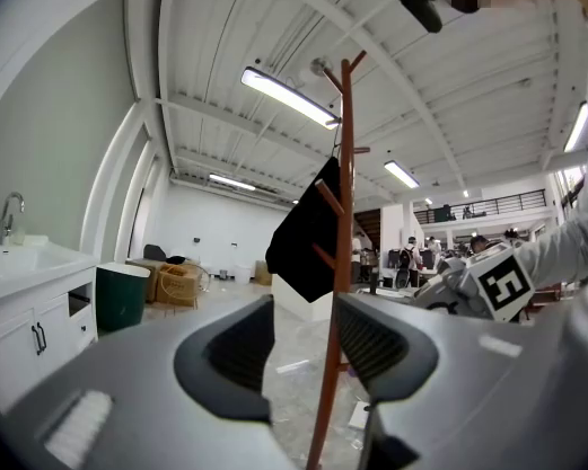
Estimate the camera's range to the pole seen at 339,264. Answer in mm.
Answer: 335
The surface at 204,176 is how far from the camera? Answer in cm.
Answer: 413.9
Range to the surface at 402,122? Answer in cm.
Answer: 168.1
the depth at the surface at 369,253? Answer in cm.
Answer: 513.6
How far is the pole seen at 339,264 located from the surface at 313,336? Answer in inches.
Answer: 83.4
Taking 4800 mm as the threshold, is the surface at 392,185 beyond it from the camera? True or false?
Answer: false
